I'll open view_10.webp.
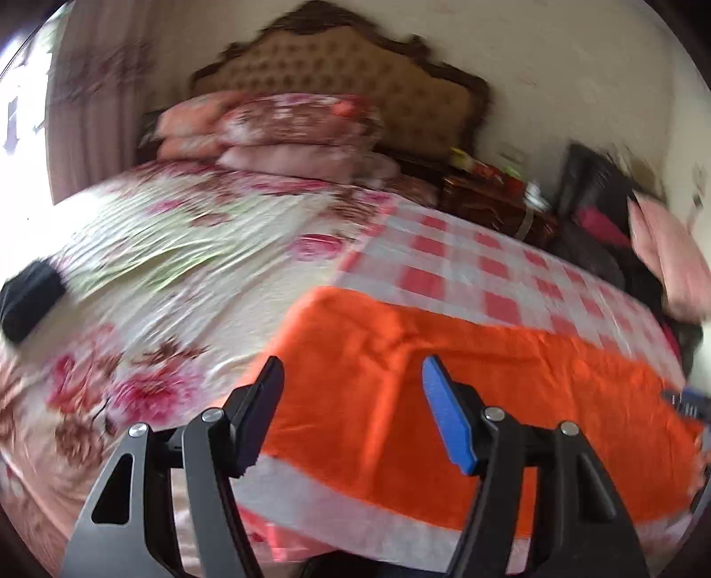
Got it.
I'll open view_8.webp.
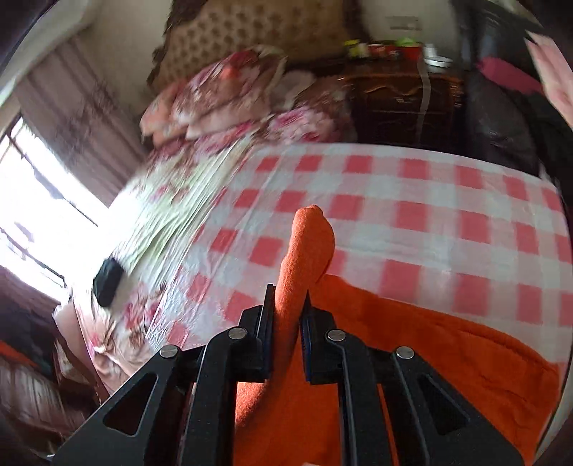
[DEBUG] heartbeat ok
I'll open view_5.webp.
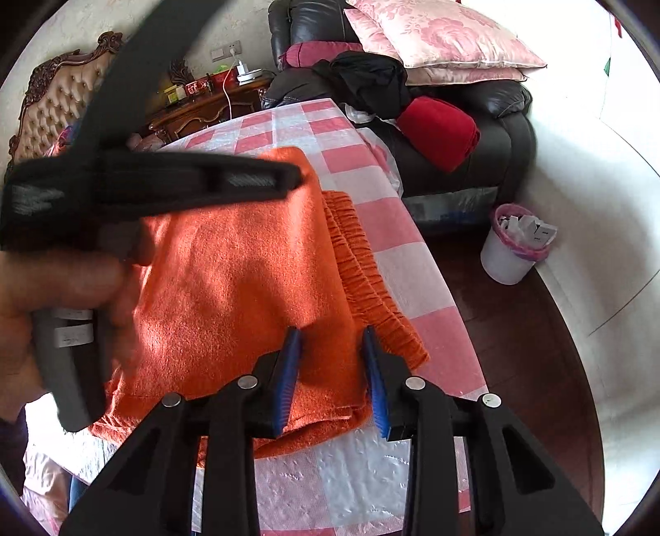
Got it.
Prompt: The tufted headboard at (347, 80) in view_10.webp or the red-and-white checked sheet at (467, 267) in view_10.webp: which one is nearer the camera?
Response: The red-and-white checked sheet

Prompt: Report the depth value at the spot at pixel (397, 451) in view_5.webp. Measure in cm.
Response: 10.6 cm

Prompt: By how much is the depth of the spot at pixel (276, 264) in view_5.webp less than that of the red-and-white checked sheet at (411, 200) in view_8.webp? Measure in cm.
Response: 18.6 cm

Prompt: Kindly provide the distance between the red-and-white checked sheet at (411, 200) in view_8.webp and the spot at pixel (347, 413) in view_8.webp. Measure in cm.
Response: 36.4 cm

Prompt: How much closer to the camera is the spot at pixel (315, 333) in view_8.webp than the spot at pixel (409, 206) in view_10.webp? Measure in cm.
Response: 47.5 cm

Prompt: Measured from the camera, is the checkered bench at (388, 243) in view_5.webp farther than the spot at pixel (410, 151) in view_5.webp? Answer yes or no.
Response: No

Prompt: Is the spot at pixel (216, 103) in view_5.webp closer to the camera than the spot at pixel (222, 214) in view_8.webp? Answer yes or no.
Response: No

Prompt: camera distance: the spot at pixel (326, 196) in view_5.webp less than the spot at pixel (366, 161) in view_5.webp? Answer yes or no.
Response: Yes

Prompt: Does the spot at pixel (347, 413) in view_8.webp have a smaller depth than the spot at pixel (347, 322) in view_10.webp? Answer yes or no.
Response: Yes

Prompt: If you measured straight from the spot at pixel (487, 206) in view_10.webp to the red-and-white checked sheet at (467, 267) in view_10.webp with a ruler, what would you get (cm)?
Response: 81.0 cm

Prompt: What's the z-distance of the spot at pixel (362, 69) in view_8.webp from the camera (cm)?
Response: 75.1 cm

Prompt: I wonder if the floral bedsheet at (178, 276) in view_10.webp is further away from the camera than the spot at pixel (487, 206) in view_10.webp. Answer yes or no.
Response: No

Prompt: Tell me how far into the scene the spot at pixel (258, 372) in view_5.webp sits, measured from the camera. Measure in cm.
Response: 8.4 cm

